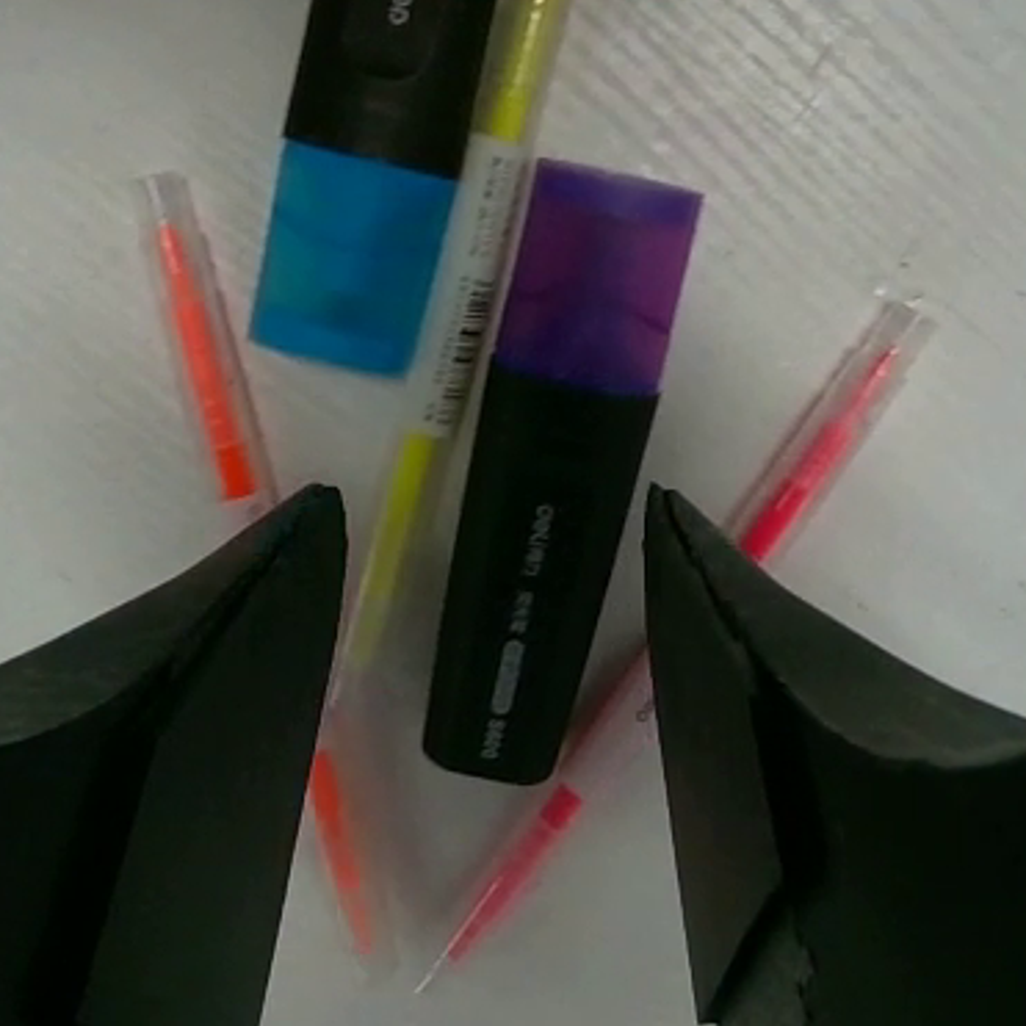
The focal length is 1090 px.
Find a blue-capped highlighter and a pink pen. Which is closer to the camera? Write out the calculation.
Blue-capped highlighter: at (380, 117), depth ≈ 15.8 cm
Pink pen: at (847, 407), depth ≈ 18.1 cm
Comparison: 15.8 < 18.1
Closer: blue-capped highlighter
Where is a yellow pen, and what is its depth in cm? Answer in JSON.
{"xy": [532, 12], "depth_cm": 16.4}
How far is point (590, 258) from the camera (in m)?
0.162
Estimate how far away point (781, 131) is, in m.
0.172
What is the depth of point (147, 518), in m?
0.190
